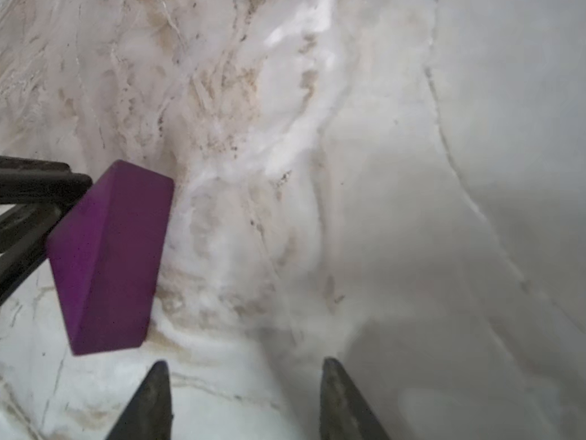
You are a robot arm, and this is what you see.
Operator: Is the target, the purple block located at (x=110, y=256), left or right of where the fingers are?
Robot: Left, that's it.
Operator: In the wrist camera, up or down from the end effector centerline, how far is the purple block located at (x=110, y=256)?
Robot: A correction of 0.7 centimetres up.
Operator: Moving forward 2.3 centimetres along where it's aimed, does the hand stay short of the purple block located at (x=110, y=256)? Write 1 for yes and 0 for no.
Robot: 1
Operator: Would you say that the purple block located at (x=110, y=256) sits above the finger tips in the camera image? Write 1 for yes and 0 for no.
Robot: 1.
